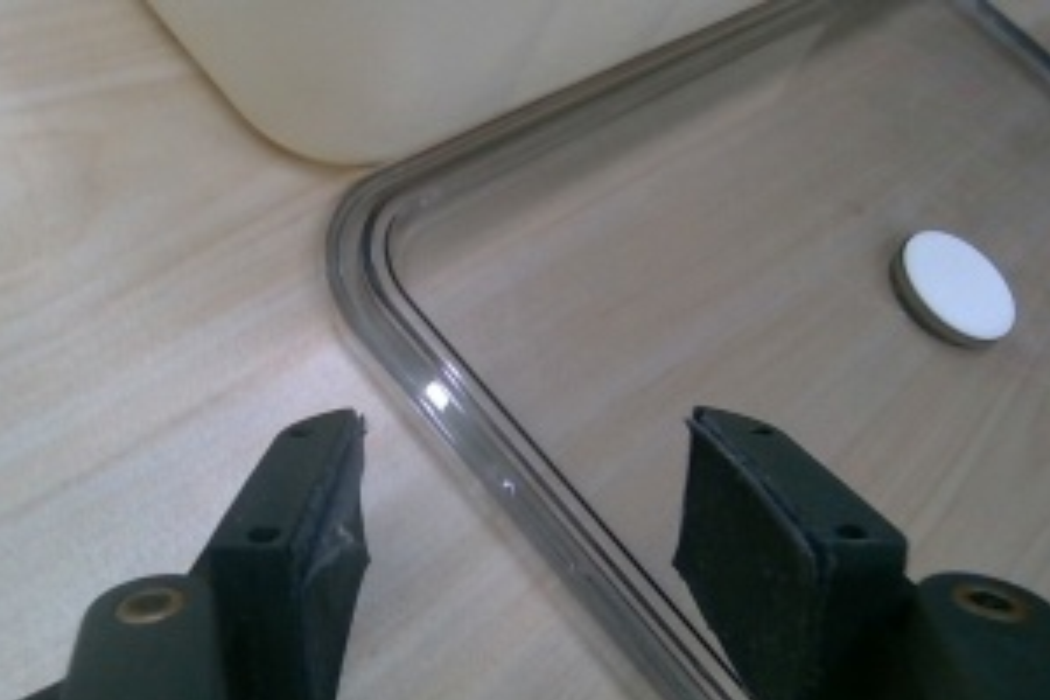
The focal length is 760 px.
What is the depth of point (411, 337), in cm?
15.5
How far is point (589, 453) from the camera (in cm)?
15.7
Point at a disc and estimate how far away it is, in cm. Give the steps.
Position in the image: (957, 285)
Endpoints: (904, 243), (998, 337)
Size in pixels = sqrt((998 - 904)**2 + (337 - 243)**2) = 133 px
True size ~ 3.6 cm
Depth = focal length * true size / size in pixels = 760 * 3.6 / 133 = 20.6 cm
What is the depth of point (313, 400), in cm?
14.3
